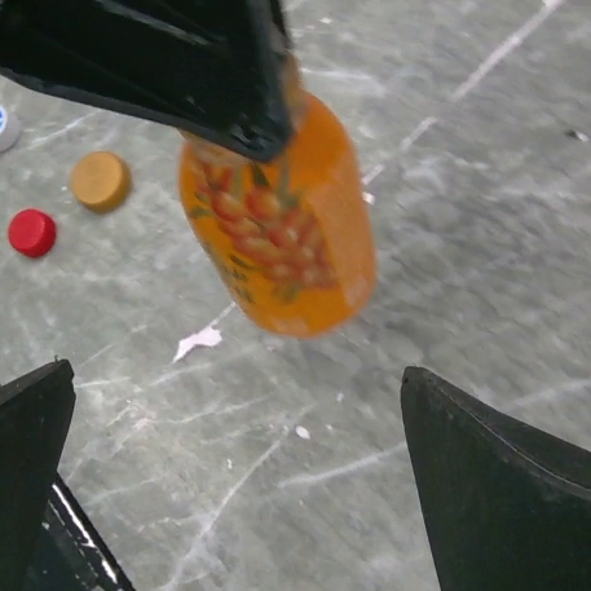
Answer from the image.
With x counting up from the image's left edge, would assigning the cap @ [30, 225]'s x to the orange bottle @ [278, 212] by mistake give an x that is too large or too small?
Answer: too small
In a depth image where larger numbers mean farther from the camera, which would have the smaller value, the cap @ [30, 225] or the orange bottle @ [278, 212]?
Answer: the orange bottle
Moving at the same steady speed straight from the camera, which could the gripper reach last, the cap @ [30, 225] or the orange bottle @ [278, 212]?
Answer: the cap
In image coordinates where x increases rightward, what sign, negative or positive, does the horizontal displacement from the orange bottle @ [278, 212] to the cap @ [30, 225] have?
Answer: negative
